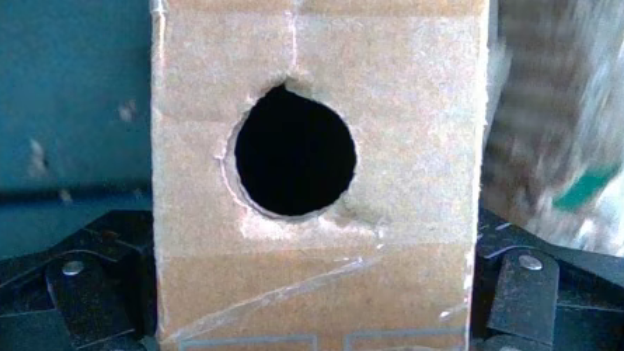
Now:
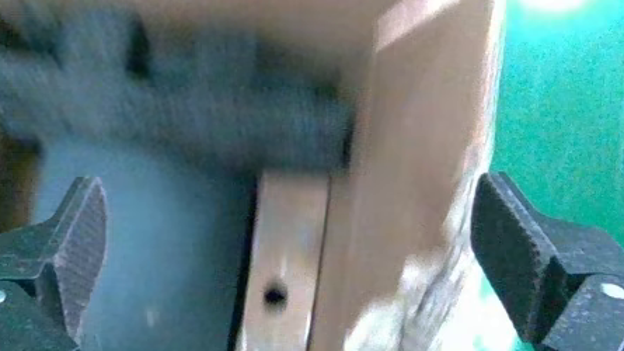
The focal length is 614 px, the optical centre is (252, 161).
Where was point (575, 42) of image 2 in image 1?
out of view
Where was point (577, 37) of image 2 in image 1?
out of view
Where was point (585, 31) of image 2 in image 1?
out of view
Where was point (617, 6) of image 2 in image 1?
out of view
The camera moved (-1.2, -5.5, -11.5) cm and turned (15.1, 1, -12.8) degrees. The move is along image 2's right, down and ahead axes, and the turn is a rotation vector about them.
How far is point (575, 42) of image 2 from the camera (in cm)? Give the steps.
Same point in image 1: out of view, so can't triangulate
Depth: about 43.2 cm
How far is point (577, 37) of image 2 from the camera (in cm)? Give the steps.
Same point in image 1: out of view, so can't triangulate
Depth: about 43.2 cm
